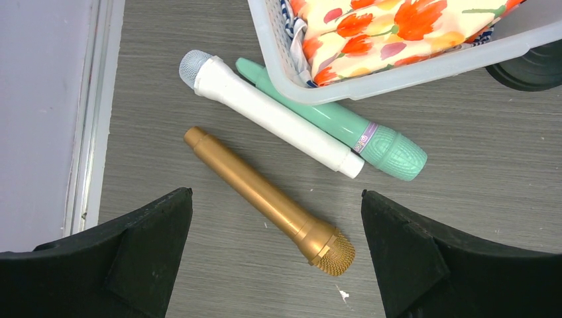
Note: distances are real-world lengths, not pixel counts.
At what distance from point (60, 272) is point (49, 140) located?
420mm

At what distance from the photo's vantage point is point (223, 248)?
351 millimetres

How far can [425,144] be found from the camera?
0.328 metres

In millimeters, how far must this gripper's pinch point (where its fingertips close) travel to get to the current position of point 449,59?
185

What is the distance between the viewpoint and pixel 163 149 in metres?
0.363

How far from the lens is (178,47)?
0.364 m

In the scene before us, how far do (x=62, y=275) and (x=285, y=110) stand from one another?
27.4 centimetres

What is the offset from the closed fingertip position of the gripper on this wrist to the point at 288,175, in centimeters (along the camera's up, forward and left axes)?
(0.0, 19.5, -1.2)

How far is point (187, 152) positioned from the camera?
359 millimetres

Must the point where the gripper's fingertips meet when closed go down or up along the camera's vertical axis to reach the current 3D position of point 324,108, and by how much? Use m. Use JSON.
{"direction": "up", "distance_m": 0.075}

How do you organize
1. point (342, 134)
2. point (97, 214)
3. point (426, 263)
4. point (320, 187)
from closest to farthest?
point (426, 263) → point (342, 134) → point (320, 187) → point (97, 214)

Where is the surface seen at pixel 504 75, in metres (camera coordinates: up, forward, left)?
(0.093, 0.311, -0.245)

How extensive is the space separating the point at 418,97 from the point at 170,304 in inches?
15.44

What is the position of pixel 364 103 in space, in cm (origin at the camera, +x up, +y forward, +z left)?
(6.8, 33.7, -9.9)

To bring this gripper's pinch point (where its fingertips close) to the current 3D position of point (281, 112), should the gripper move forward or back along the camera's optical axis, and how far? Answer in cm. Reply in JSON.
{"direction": "forward", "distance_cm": 16.7}

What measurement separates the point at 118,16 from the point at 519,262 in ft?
1.537

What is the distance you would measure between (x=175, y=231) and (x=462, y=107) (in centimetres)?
33.5

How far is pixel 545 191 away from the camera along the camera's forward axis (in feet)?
1.025

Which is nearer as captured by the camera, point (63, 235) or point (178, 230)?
point (178, 230)

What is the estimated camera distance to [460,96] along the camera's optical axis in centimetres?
32.5

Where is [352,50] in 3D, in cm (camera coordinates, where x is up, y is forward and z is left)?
(10.8, 27.8, -7.0)

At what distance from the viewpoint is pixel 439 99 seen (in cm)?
32.8

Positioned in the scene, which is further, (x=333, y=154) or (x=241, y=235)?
(x=241, y=235)

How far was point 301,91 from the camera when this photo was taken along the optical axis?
0.783 feet

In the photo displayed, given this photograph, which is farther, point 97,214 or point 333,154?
point 97,214

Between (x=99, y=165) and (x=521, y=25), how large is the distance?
1.614ft

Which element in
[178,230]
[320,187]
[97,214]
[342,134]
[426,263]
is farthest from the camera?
[97,214]
